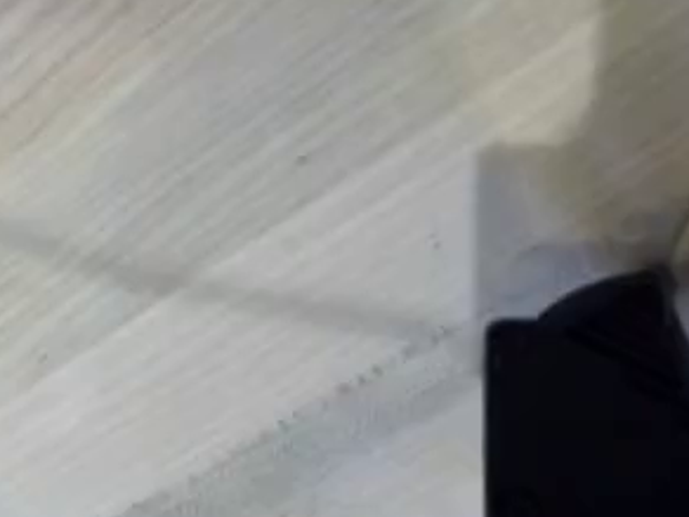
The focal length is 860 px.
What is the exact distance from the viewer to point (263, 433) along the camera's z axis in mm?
236

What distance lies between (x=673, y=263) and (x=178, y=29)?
12.0 cm

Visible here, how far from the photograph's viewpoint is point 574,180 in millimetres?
186

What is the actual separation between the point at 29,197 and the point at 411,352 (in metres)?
0.094

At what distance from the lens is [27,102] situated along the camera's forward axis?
0.194 m

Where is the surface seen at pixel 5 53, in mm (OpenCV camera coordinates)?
(-68, -42, 188)

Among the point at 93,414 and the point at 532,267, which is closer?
the point at 532,267

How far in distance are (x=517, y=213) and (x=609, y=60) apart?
0.133 ft

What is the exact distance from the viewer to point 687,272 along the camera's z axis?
193mm

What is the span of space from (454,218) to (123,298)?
8.2cm

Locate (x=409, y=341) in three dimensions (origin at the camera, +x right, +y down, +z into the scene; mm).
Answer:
(16, 21, 215)

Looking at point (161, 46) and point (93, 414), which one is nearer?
point (161, 46)

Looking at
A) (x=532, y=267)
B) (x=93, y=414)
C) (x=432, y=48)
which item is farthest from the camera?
(x=93, y=414)

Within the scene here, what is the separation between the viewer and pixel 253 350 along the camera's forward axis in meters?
0.222

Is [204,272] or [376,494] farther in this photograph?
[376,494]

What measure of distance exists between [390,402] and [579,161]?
8.2 cm

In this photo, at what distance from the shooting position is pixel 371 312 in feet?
0.695

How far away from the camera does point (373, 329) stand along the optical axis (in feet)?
0.703

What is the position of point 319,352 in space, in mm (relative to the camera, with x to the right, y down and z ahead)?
(-6, 23, 220)

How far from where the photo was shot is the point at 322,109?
18.6cm

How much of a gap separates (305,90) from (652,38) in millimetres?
73

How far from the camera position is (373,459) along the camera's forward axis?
23.7 cm

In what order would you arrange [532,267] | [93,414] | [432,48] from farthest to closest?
1. [93,414]
2. [532,267]
3. [432,48]
